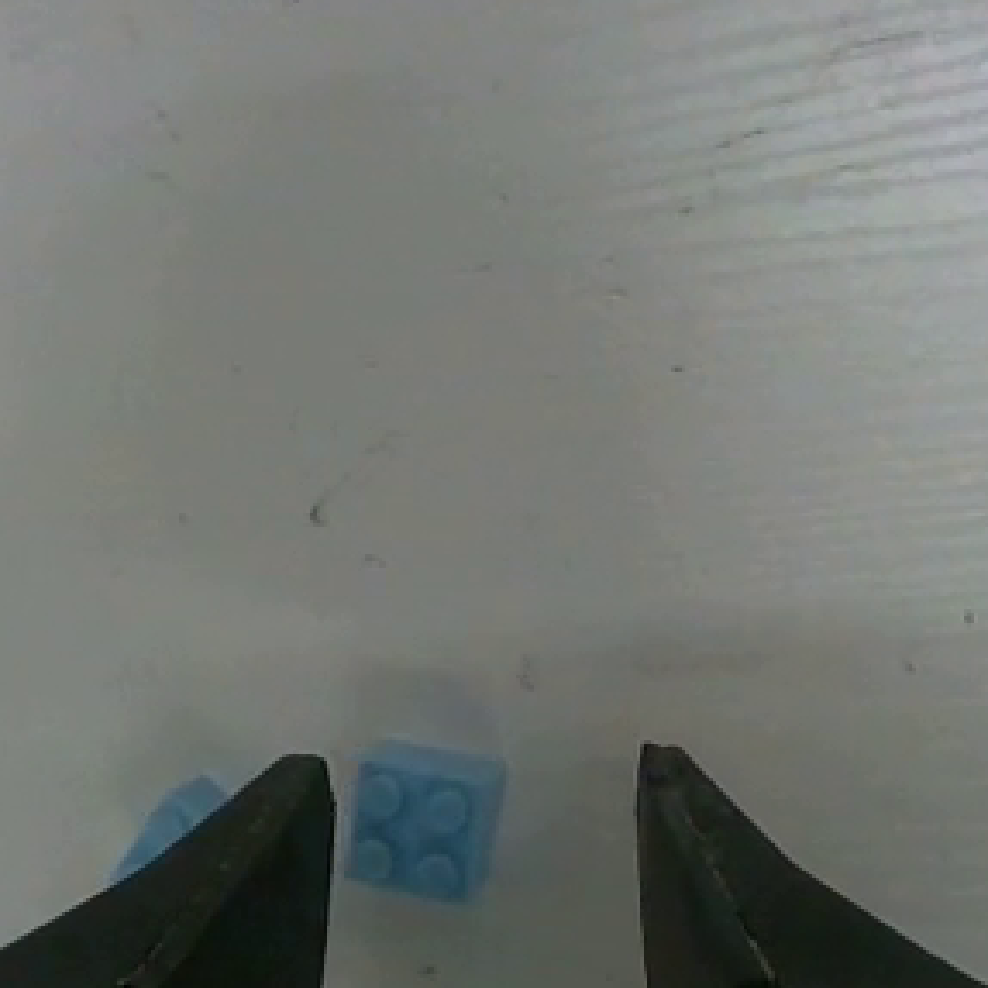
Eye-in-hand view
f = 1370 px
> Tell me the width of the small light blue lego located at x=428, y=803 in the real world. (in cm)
roughly 1.8 centimeters
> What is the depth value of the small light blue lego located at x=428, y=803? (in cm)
roughly 16.9 centimeters
